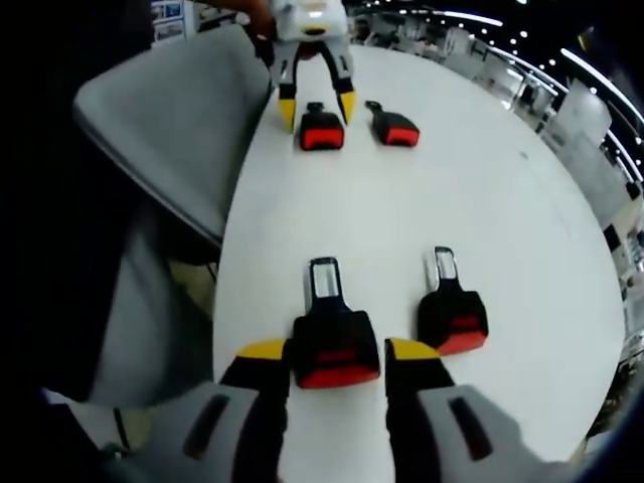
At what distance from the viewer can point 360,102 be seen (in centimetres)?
33.1

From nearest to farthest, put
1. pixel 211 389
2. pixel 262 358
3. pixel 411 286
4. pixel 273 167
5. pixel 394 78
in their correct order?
pixel 211 389, pixel 262 358, pixel 411 286, pixel 273 167, pixel 394 78

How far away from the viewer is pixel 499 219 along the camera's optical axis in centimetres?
20.4

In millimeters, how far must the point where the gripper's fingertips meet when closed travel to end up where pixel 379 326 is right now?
37

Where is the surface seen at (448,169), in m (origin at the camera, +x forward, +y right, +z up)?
(0.240, 0.162, 0.104)

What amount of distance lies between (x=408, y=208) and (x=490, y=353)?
0.161 metres

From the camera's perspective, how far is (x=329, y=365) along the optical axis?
99mm

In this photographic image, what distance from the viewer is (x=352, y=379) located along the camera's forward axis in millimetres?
102

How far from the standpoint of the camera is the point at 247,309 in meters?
0.142

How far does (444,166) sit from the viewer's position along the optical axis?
242 millimetres

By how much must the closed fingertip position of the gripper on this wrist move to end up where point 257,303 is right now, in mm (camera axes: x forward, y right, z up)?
(20, -56, 20)

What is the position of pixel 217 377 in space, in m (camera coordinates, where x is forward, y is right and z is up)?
(0.114, -0.078, -0.092)

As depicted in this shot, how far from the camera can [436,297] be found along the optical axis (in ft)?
0.437

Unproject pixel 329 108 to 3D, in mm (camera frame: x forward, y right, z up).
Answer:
(306, 3, 234)

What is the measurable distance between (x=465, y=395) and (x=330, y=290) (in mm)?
113

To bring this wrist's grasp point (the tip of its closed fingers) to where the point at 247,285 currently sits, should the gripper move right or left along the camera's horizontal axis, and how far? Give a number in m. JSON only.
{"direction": "left", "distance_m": 0.065}

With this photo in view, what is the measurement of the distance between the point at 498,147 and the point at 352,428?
54.3cm

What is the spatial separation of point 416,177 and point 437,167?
4.9cm

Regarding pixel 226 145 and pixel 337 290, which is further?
pixel 226 145

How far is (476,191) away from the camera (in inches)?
8.82

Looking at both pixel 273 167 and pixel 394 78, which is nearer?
pixel 273 167

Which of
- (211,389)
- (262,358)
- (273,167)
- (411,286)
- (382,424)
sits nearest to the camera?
(211,389)

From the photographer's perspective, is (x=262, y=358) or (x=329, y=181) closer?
(x=262, y=358)

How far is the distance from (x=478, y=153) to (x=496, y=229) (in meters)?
0.182

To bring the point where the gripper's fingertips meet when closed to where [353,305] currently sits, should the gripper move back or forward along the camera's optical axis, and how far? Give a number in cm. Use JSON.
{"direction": "forward", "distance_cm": 2.3}

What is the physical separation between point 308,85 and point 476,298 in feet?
1.630

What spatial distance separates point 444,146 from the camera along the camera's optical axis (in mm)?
273
